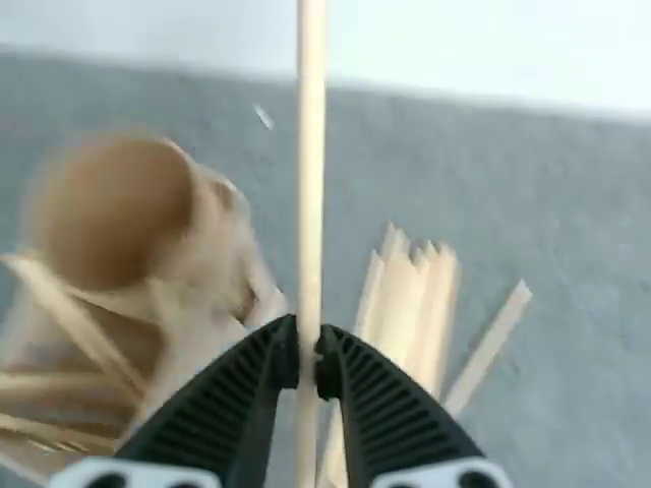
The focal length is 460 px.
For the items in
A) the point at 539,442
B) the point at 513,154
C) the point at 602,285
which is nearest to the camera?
the point at 539,442

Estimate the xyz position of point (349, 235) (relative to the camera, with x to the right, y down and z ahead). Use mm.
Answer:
(10, -8, 383)

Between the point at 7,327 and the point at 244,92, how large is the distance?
0.926 feet

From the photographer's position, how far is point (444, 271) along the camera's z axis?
367 millimetres

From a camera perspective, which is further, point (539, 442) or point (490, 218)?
point (490, 218)

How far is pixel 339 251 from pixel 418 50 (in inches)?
7.19

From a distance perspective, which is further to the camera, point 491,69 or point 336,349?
point 491,69

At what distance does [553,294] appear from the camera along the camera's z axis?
360mm

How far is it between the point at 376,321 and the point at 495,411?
10.4 centimetres

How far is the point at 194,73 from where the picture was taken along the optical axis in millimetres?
448

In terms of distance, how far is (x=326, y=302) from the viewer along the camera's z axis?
36.1 cm

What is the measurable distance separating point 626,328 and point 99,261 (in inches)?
14.14

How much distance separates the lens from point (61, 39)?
43.6 cm

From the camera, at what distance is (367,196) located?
396 millimetres

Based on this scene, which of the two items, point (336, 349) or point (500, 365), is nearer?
point (336, 349)

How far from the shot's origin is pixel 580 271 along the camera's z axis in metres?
0.366

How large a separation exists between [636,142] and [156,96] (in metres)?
0.443

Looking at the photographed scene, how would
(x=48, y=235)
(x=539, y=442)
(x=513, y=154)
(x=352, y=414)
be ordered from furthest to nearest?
1. (x=513, y=154)
2. (x=539, y=442)
3. (x=48, y=235)
4. (x=352, y=414)

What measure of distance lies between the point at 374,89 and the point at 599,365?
0.299 metres

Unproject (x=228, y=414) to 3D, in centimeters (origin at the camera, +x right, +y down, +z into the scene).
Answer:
(-2.1, 3.3, 8.9)

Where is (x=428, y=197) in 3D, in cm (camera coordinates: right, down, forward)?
(7.8, -4.0, 39.5)

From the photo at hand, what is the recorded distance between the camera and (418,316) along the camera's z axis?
35.4 cm

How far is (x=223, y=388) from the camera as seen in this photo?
3.78 inches
